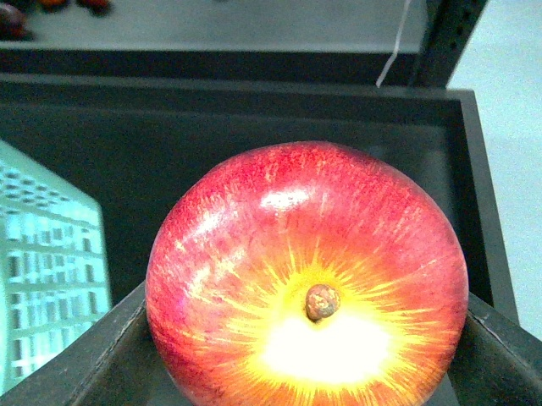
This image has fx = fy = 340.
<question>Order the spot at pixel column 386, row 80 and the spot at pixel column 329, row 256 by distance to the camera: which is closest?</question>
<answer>The spot at pixel column 329, row 256</answer>
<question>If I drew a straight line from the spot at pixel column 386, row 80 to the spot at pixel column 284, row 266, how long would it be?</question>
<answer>715 millimeters</answer>
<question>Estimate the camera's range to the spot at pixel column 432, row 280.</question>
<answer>65 millimeters</answer>
